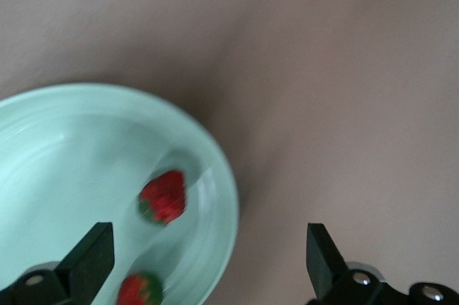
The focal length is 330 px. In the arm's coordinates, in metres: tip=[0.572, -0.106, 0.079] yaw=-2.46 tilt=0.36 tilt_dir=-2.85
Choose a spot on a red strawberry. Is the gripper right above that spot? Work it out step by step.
Red strawberry: pixel (163, 199)
Where the gripper would land: (182, 172)
Offset right in the image ≈ -0.017 m
Offset up in the image ≈ -0.010 m
Image right, in the arm's axes = (cos(yaw), sin(yaw)) = (cos(-2.46), sin(-2.46)) = (-0.777, -0.630)
Image up, in the arm's axes = (-sin(yaw), cos(yaw)) = (0.630, -0.777)
Move = offset right × image right + offset up × image up = -0.017 × (-0.777, -0.630) + (-0.010) × (0.630, -0.777) = (0.007, 0.018) m
Goal = tip + move = (0.572, -0.106) + (0.007, 0.018) = (0.579, -0.088) m
Distance to move = √(0.007² + 0.018²) = 0.019 m
Lined up (within 0.02 m)? 0.019 < 0.02, so yes
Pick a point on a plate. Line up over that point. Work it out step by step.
Plate: pixel (57, 159)
Where the gripper would land: (182, 172)
Offset right in the image ≈ -0.080 m
Offset up in the image ≈ 0.019 m
Image right, in the arm's axes = (cos(yaw), sin(yaw)) = (cos(-2.46), sin(-2.46)) = (-0.777, -0.630)
Image up, in the arm's axes = (-sin(yaw), cos(yaw)) = (0.630, -0.777)
Move = offset right × image right + offset up × image up = -0.080 × (-0.777, -0.630) + 0.019 × (0.630, -0.777) = (0.074, 0.036) m
Goal = tip + move = (0.572, -0.106) + (0.074, 0.036) = (0.646, -0.070) m
Distance to move = √(0.074² + 0.036²) = 0.082 m
Lined up before the move (within 0.02 m)? 0.082 ≥ 0.02, so no
